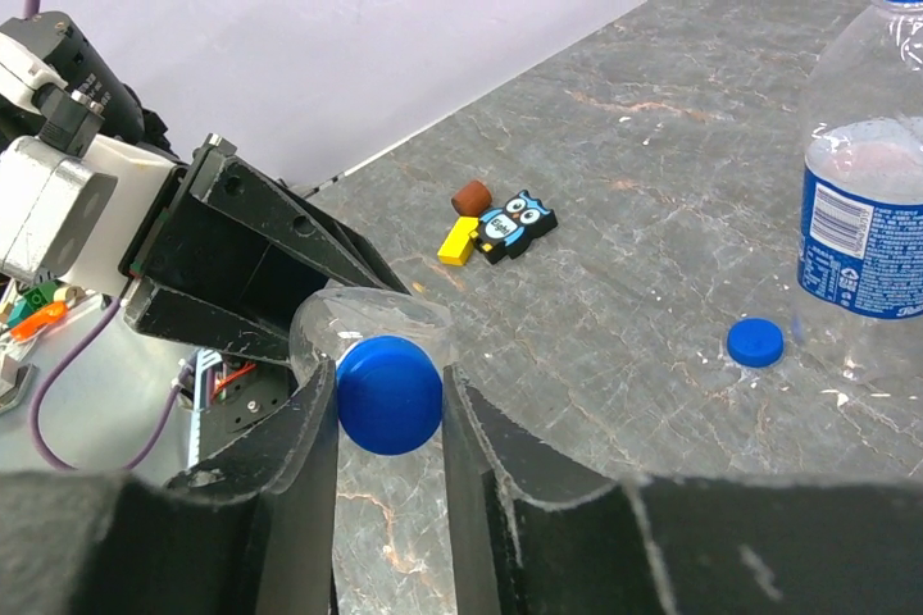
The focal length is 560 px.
Q: In this image, how far are the gripper's fingertips from the blue label at pixel (871, 263)? In centimetres, please. Number only.
A: 23.4
Q: Hey, is the yellow block at pixel (455, 250) within 60 cm of your fingertips right now? Write 1 for yes and 0 for no.
A: 1
Q: How far across, left or right, is the smooth round blue cap at pixel (387, 374) from the jaws? In centimetres, please. Number only. Use signs: + is right.
A: -0.1
